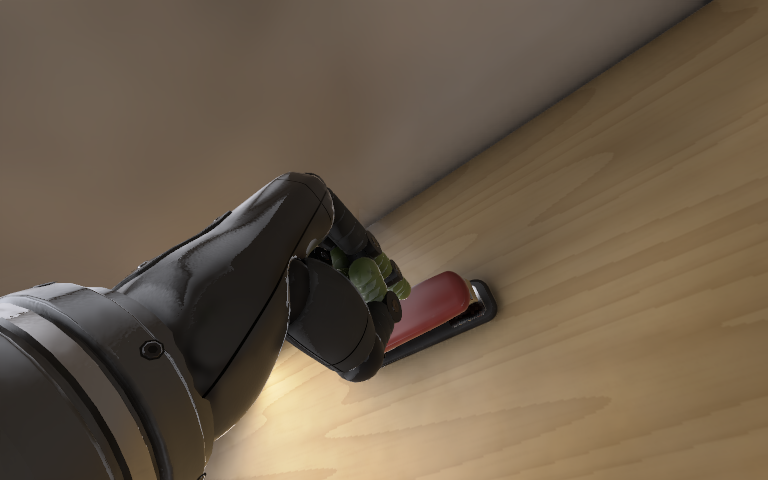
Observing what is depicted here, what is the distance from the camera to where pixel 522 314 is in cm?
23.8

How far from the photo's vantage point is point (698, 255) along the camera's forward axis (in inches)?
7.58

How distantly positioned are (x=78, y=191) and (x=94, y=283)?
0.481 ft

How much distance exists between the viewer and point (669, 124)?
226mm

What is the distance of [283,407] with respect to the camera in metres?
0.344

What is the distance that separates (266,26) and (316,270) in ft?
0.554

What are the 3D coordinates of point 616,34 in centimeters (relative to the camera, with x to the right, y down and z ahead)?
(18.9, -16.7, 24.5)

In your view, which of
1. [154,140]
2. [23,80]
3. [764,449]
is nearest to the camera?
[764,449]

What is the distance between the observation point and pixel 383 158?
29.0 cm

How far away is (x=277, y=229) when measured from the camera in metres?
0.098

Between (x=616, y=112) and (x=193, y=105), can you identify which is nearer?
(x=193, y=105)

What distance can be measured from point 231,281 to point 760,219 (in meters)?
0.288

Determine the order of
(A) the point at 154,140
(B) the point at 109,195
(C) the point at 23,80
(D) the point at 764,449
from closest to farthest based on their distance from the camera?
1. (D) the point at 764,449
2. (C) the point at 23,80
3. (A) the point at 154,140
4. (B) the point at 109,195

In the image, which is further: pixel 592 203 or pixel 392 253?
pixel 392 253

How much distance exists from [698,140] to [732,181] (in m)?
0.037

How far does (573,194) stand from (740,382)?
0.147 m

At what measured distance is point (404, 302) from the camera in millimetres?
234

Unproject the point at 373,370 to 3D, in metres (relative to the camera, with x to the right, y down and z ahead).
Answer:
(-0.004, 0.052, 0.121)

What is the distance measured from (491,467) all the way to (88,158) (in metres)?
0.367

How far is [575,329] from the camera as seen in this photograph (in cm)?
21.5

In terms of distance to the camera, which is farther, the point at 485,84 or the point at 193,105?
the point at 485,84

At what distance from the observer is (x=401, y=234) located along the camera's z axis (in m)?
0.334

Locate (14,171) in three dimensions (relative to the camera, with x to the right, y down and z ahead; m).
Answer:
(-0.262, -0.049, 0.214)
